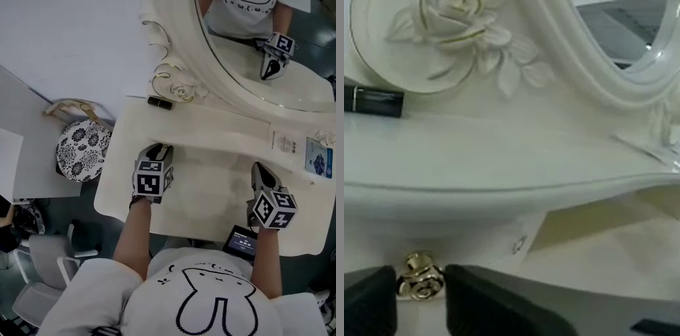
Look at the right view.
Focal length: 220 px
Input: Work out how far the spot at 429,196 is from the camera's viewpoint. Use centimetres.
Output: 7.9
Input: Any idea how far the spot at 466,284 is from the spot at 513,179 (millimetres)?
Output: 48
